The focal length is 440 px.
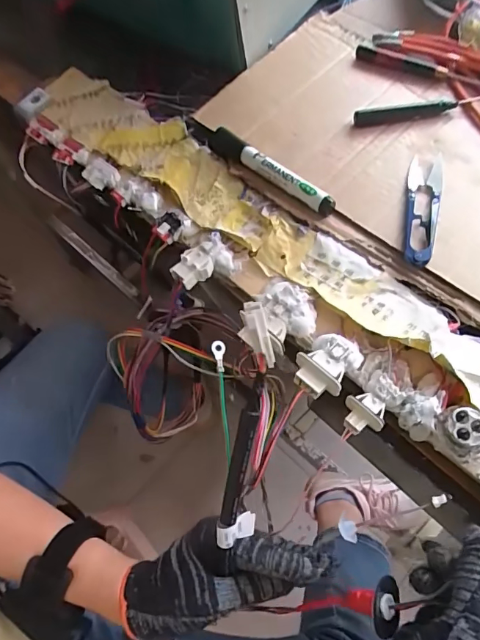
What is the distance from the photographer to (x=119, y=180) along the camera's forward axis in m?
0.442

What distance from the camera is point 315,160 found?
1.360 feet

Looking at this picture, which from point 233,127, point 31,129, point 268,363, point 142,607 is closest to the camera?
point 142,607

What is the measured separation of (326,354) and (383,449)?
206 mm

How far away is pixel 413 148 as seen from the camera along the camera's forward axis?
41.2 centimetres

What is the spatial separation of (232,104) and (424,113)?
0.188 m

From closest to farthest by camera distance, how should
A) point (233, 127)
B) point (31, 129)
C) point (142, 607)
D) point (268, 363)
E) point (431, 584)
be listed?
point (431, 584) → point (142, 607) → point (268, 363) → point (233, 127) → point (31, 129)

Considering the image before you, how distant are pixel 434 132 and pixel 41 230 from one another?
4.553ft

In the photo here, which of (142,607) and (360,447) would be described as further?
(360,447)

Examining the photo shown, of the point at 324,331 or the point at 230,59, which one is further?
the point at 230,59

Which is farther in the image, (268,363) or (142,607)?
(268,363)

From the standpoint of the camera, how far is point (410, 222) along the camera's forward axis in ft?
1.186

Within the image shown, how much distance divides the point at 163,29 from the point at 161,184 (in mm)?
260

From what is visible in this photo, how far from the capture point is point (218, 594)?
280mm

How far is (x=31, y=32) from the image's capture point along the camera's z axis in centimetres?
69.5

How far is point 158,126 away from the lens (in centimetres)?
47.2

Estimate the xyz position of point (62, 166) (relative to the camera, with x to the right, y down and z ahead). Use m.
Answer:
(-0.172, -0.147, 0.491)

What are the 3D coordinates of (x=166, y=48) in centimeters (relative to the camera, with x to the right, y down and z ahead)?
(-7.7, -30.4, 56.7)

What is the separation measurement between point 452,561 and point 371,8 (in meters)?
0.610

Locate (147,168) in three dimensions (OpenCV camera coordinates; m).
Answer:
(-0.082, -0.136, 0.451)

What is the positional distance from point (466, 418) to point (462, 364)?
0.043 metres

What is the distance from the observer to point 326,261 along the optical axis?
36.1 centimetres

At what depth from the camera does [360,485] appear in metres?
0.708
